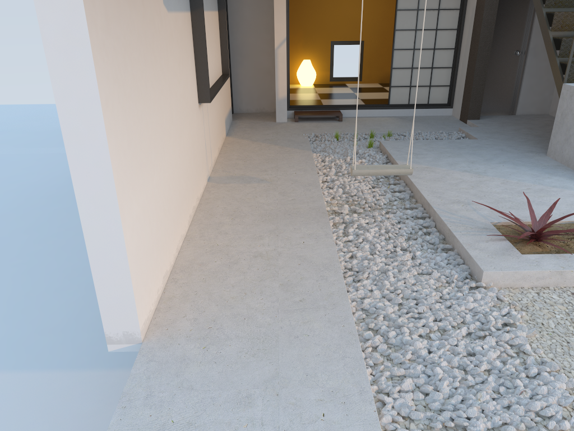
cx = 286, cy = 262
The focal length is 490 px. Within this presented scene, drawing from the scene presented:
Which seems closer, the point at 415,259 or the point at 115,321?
the point at 115,321

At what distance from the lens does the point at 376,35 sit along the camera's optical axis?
9.68 m

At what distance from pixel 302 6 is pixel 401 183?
20.5ft

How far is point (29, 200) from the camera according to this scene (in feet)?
21.1

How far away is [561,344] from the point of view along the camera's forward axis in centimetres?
250

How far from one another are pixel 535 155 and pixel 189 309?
4.35 metres

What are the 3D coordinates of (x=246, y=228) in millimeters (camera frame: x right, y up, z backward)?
(-304, 259, -3750)

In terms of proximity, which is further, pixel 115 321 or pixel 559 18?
pixel 559 18

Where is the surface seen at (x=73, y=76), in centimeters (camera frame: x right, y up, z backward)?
(-82, 71, -190)

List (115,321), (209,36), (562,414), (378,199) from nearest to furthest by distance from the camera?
1. (562,414)
2. (115,321)
3. (378,199)
4. (209,36)

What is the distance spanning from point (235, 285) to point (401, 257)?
3.71 feet

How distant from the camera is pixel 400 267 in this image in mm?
3206

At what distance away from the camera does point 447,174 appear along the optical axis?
4.73m

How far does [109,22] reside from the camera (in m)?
2.06

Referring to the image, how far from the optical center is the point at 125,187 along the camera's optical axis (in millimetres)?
2243

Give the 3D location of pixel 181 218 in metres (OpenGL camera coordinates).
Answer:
(-0.74, 0.31, -3.51)

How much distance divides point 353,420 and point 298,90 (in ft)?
27.1

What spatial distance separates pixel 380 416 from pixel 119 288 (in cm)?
131

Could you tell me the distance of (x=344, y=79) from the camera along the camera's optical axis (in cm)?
1005

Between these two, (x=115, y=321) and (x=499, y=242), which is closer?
(x=115, y=321)

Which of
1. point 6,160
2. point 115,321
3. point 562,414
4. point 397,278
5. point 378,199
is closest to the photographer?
point 562,414

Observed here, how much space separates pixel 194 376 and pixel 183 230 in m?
1.54

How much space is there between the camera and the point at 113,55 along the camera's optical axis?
6.90 ft
